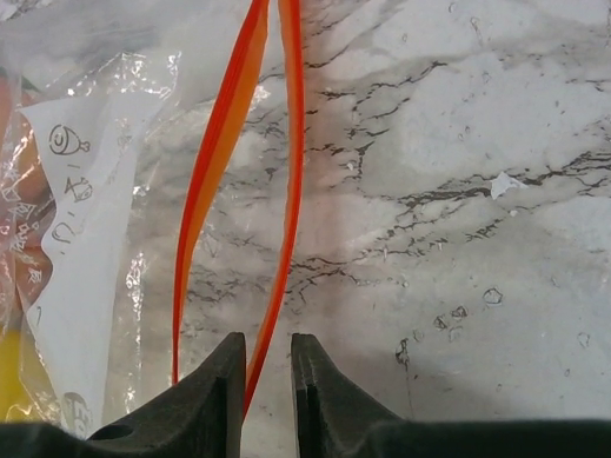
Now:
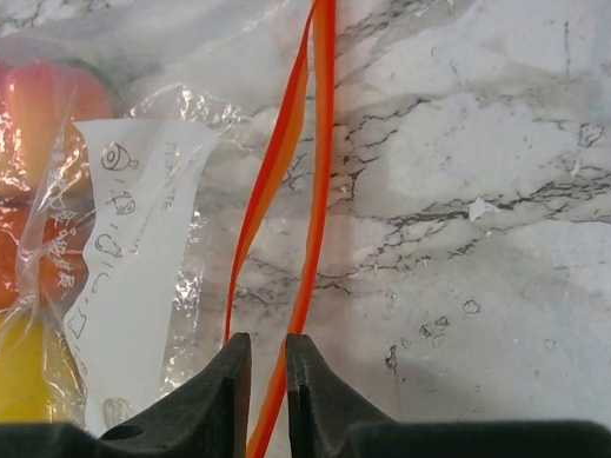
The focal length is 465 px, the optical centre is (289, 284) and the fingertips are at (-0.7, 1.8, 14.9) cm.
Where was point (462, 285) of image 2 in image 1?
[482, 271]
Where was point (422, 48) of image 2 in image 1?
[437, 5]
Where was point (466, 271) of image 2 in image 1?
[487, 255]
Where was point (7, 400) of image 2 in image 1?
out of view
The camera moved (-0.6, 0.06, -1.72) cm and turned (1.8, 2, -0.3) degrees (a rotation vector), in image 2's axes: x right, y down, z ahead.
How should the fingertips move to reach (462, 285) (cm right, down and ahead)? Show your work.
Match in image 1: (482, 271)
Lens distortion: small
Corrected for the turn = (482, 271) rotated by (-1.8, -2, 0.3) degrees = (463, 287)
Disparity in y = 287 − 285 = 2 px, too small to triangulate
Estimated depth ≈ 17.4 cm
Right of the camera = (x − centre x) × depth / focal length = (462 − 289) × 17.4 / 465 = 6.5 cm
Down from the camera = (y − centre y) × depth / focal length = (285 − 284) × 17.4 / 465 = 0.0 cm
Offset = (right, down, depth) − fingertips = (6.5, 0.0, 17.4) − (-0.7, 1.8, 14.9) = (7.2, -1.8, 2.5) cm
Would closing now pinch that exact spot? no
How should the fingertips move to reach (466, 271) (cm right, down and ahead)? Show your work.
Match in image 1: (487, 255)
Lens distortion: small
Corrected for the turn = (487, 255) rotated by (-1.8, -2, 0.3) degrees = (468, 271)
Disparity in x = 468 − 466 = 2 px, too small to triangulate
Estimated depth ≈ 17.4 cm
Right of the camera = (x − centre x) × depth / focal length = (466 − 289) × 17.4 / 465 = 6.6 cm
Down from the camera = (y − centre y) × depth / focal length = (271 − 284) × 17.4 / 465 = -0.5 cm
Offset = (right, down, depth) − fingertips = (6.6, -0.5, 17.4) − (-0.7, 1.8, 14.9) = (7.3, -2.3, 2.5) cm
Would closing now pinch that exact spot? no
